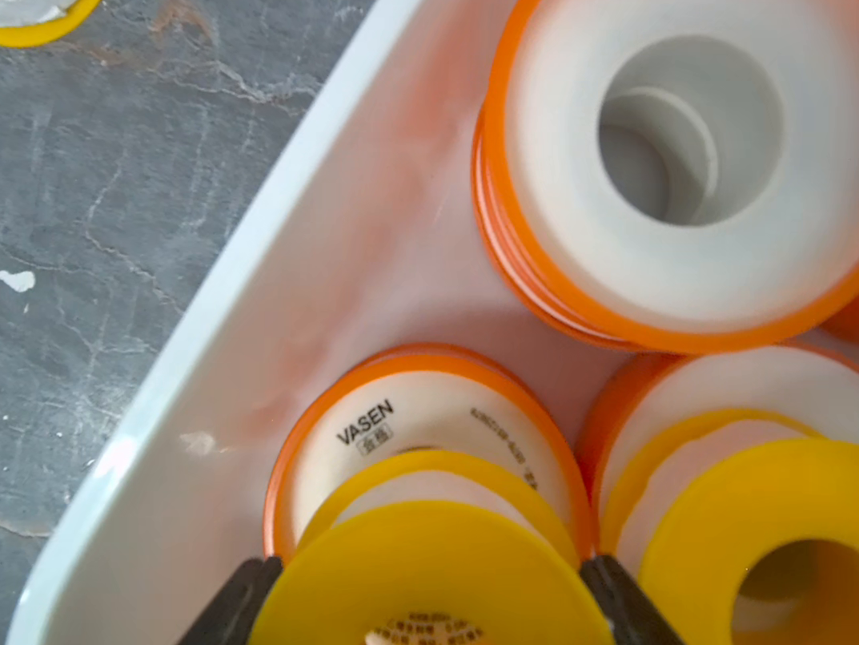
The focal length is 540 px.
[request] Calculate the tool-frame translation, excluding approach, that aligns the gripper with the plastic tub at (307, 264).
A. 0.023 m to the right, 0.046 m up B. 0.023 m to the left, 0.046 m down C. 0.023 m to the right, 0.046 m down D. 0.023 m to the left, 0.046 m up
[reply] D. 0.023 m to the left, 0.046 m up
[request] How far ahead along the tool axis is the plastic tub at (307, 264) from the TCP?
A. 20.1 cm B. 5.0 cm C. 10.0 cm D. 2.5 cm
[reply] D. 2.5 cm
